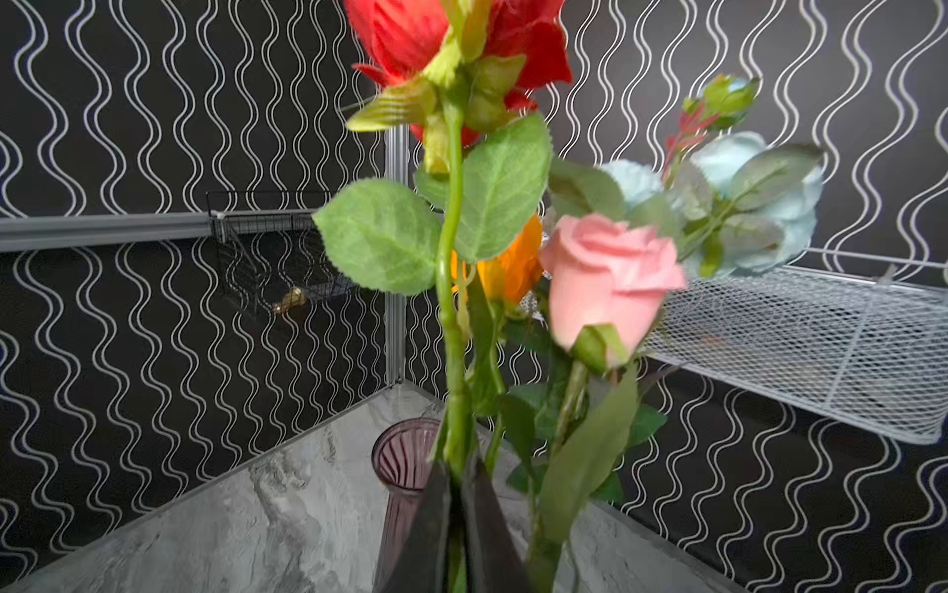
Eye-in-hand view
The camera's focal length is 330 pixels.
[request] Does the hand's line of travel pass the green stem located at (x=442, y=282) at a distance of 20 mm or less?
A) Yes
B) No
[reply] B)
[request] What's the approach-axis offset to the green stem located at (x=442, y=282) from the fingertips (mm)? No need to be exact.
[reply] 14 mm
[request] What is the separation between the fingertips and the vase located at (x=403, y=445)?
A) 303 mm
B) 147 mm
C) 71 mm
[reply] A)
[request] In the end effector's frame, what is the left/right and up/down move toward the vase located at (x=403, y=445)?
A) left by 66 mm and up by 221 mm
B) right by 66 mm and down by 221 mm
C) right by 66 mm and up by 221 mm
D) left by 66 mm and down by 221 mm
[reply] D)
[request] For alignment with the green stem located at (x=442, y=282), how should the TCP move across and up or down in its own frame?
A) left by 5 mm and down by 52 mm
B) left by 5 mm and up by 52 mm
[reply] B)
